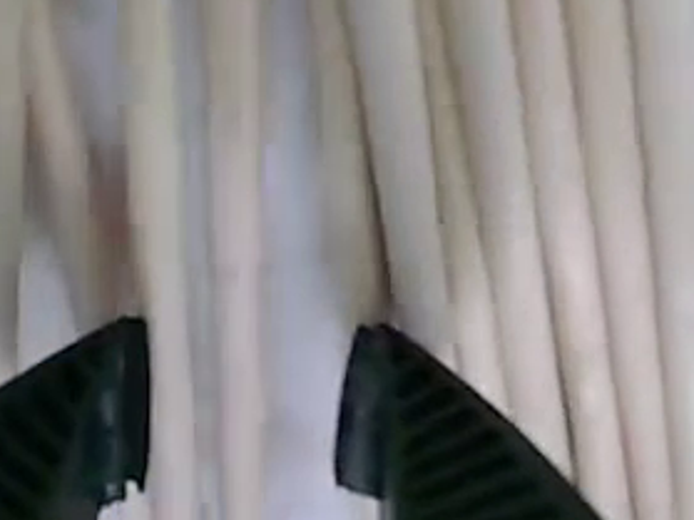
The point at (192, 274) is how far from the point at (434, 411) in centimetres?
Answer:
3.4 cm
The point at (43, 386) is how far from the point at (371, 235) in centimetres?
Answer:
4.2 cm
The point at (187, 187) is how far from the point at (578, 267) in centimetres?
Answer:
4.6 cm
